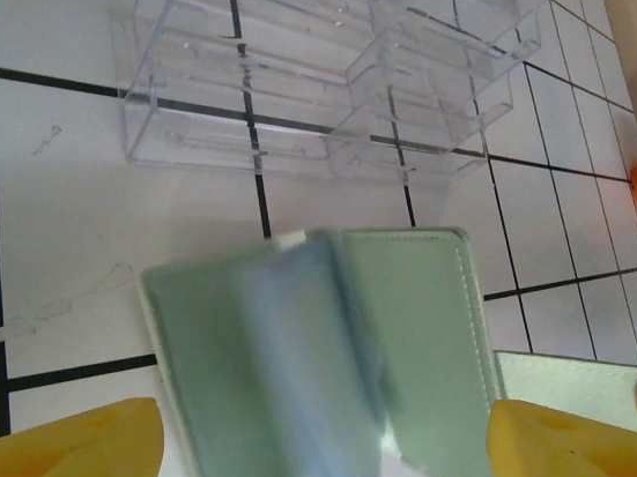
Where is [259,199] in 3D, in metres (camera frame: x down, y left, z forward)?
(-0.017, 0.026, 0.202)

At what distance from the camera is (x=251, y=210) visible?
19.8 centimetres

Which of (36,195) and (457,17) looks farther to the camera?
(457,17)

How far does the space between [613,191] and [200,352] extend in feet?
1.599

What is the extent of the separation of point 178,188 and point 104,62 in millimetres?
54

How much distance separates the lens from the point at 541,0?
1.566 ft

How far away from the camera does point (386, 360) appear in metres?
0.193

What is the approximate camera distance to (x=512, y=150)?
1.184ft

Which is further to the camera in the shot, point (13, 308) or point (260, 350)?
point (260, 350)

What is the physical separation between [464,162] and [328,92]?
0.390ft

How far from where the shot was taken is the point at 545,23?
0.469 m

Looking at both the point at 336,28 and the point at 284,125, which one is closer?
the point at 284,125

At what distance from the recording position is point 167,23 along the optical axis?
0.633 ft

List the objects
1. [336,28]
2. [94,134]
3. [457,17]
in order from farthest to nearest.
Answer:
[457,17] → [336,28] → [94,134]

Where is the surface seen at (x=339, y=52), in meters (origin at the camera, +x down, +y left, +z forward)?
(-0.103, -0.012, 0.257)

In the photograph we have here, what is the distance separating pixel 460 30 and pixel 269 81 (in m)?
0.202

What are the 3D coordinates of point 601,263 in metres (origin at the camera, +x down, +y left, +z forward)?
(0.024, -0.263, 0.422)

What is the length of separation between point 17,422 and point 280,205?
12.5cm

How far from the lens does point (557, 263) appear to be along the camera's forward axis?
14.37 inches

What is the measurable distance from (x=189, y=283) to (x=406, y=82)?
196 millimetres

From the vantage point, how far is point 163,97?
0.604 feet

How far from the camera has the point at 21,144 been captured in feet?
0.487

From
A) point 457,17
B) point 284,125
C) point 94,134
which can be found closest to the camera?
point 94,134
